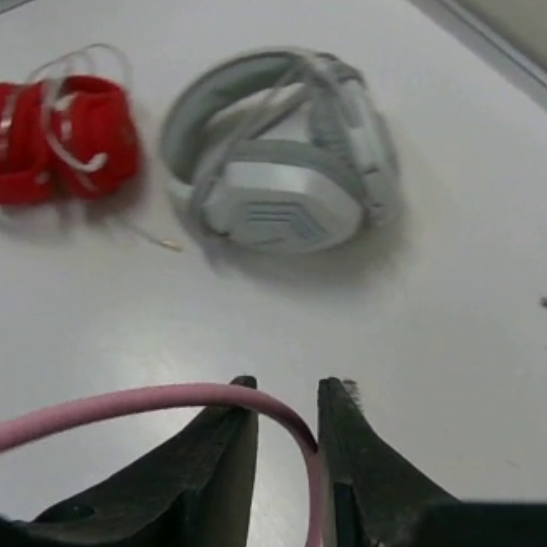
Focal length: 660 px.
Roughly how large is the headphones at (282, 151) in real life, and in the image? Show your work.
True span ≈ 16.5 cm
Edge pixels: (170, 189), (381, 119)
Span in the image = √((381 − 170)² + (189 − 119)²) = 222 px
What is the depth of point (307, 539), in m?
0.412
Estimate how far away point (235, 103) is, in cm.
56.5
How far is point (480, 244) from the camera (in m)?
0.527
